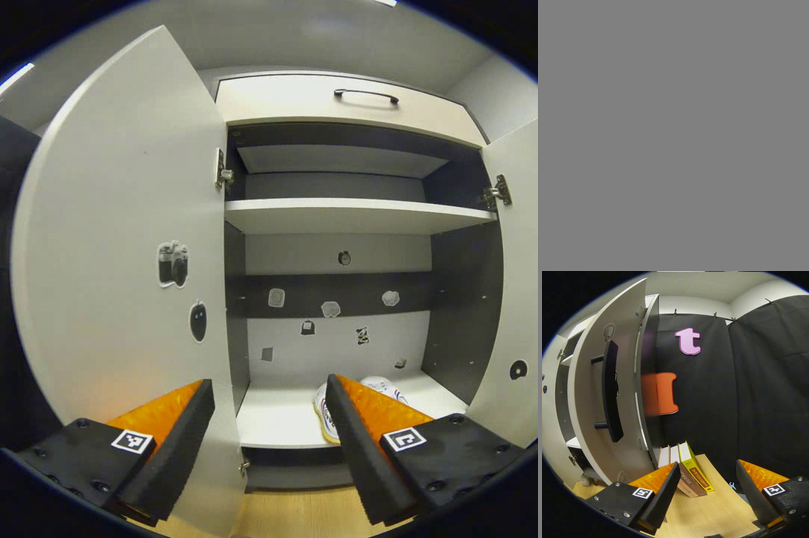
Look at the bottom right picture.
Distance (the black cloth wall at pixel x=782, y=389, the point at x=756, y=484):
66.3 cm
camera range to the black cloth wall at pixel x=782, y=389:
44.2 cm
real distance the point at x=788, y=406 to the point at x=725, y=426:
46.2 cm
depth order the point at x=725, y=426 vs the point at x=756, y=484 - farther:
the point at x=725, y=426
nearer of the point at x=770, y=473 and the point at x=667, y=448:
the point at x=770, y=473
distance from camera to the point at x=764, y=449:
54.9 cm
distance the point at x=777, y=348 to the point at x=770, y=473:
75.9 cm
